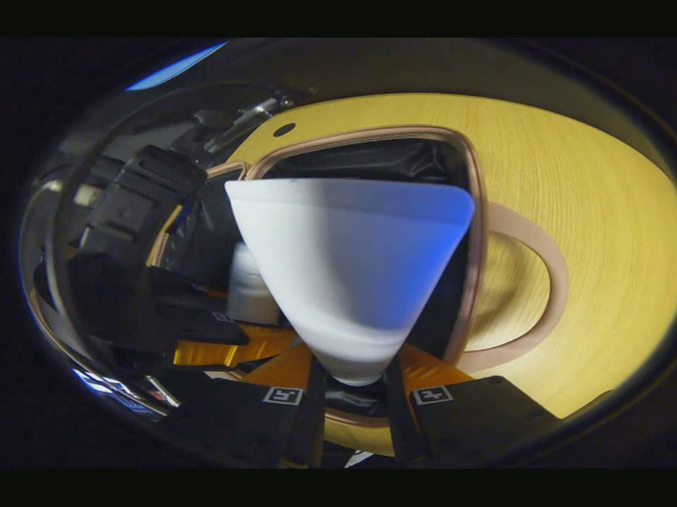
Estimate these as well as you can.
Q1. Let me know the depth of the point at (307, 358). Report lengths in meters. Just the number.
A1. 0.108

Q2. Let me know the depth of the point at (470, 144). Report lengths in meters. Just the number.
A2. 0.113

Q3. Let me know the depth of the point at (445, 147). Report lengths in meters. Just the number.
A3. 0.134

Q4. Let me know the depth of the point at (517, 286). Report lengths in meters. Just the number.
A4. 0.131

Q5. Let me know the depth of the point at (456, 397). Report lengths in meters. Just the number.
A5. 0.054

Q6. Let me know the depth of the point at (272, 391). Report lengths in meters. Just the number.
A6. 0.067

